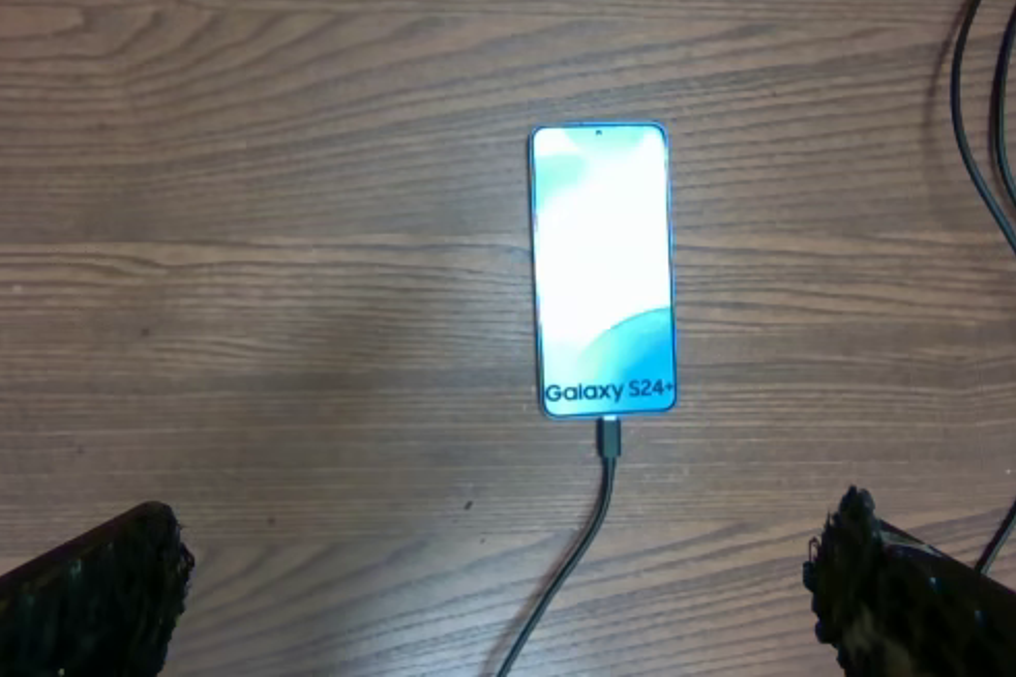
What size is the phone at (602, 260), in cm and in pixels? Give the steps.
Actual size ≈ 15.6 cm
Opposite edges: (597, 124), (609, 414)
Size in pixels = √((609 - 597)² + (414 - 124)²) = 290 px
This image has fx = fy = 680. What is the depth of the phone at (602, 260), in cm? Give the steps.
Distance = focal length × actual size / size in pixels = 680 × 15.6 / 290 = 36.6 cm
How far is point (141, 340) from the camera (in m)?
0.348
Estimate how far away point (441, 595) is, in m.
0.362
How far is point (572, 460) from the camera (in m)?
0.369
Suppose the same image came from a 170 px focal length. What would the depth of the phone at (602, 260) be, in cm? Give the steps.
Distance = focal length × actual size / size in pixels = 170 × 15.6 / 290 = 9.1 cm
